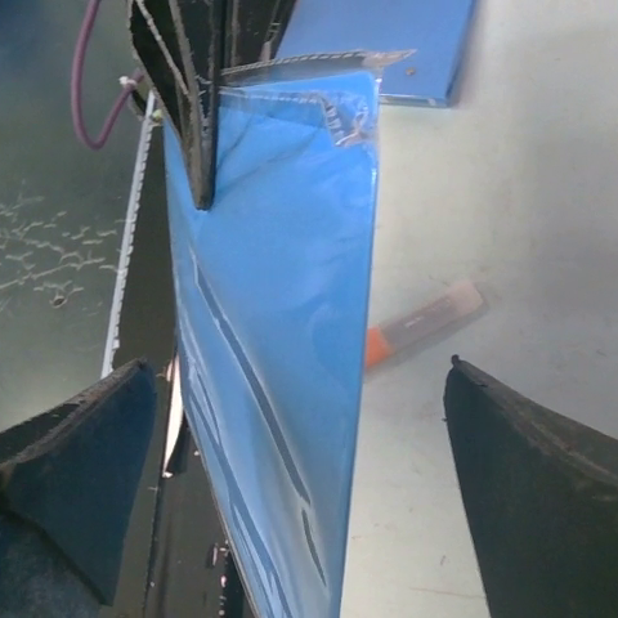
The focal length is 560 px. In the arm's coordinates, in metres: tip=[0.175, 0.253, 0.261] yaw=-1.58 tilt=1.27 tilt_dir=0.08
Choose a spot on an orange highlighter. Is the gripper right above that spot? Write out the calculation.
Orange highlighter: at (461, 301)
Spot straight below the gripper: (298, 372)
Gap right in the picture ≈ 0.046 m
Gap up in the picture ≈ 0.106 m
Picture right, in the arm's axes = (cos(yaw), sin(yaw)) = (cos(-1.58), sin(-1.58)) = (-0.009, -1.000)
Picture up, in the arm's axes = (-sin(yaw), cos(yaw)) = (1.000, -0.009)
Move = gap right · picture right + gap up · picture up = 0.046 · (-0.009, -1.000) + 0.106 · (1.000, -0.009) = (0.106, -0.047) m
Target = tip + move = (0.175, 0.253) + (0.106, -0.047) = (0.281, 0.206) m
Distance to move = √(0.106² + (-0.047)²) = 0.116 m
Lined up (within 0.02 m)? 0.116 ≥ 0.02, so no
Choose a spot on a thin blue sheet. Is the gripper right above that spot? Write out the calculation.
Thin blue sheet: at (271, 254)
Spot straight below the gripper: (298, 372)
Gap right in the picture ≈ -0.001 m
Gap up in the picture ≈ 0.026 m
Picture right, in the arm's axes = (cos(yaw), sin(yaw)) = (cos(-1.58), sin(-1.58)) = (-0.009, -1.000)
Picture up, in the arm's axes = (-sin(yaw), cos(yaw)) = (1.000, -0.009)
Move = gap right · picture right + gap up · picture up = -0.001 · (-0.009, -1.000) + 0.026 · (1.000, -0.009) = (0.026, 0.001) m
Target = tip + move = (0.175, 0.253) + (0.026, 0.001) = (0.201, 0.254) m
Distance to move = √(0.026² + 0.001²) = 0.026 m
Lined up (within 0.02 m)? 0.026 ≥ 0.02, so no
